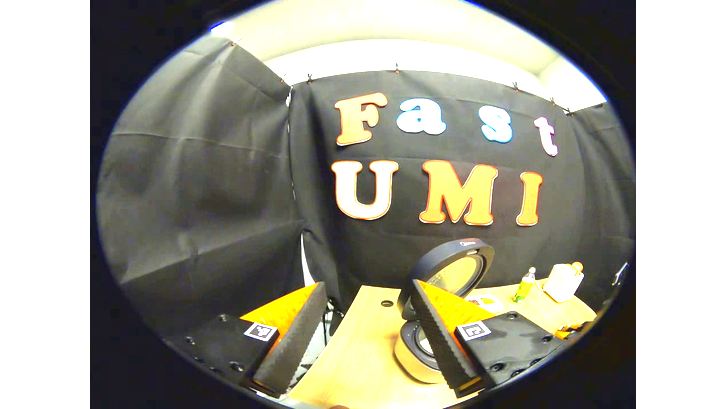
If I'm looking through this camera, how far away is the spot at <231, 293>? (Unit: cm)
I'd estimate 46.2 centimetres.
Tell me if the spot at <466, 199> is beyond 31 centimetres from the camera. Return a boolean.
true
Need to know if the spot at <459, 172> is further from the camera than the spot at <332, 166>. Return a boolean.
false
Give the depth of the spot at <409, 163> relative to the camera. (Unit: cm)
It's roughly 79.7 centimetres from the lens.
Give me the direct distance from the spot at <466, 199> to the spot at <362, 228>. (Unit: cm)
Somewhere around 52.9 centimetres.
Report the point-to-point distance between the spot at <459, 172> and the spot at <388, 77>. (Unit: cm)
Roughly 71.3 centimetres.
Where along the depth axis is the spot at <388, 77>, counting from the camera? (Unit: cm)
78.0 centimetres.
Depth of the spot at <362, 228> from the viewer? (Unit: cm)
About 90.3 centimetres from the camera.
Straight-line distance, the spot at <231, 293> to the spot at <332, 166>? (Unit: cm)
Roughly 81.7 centimetres.
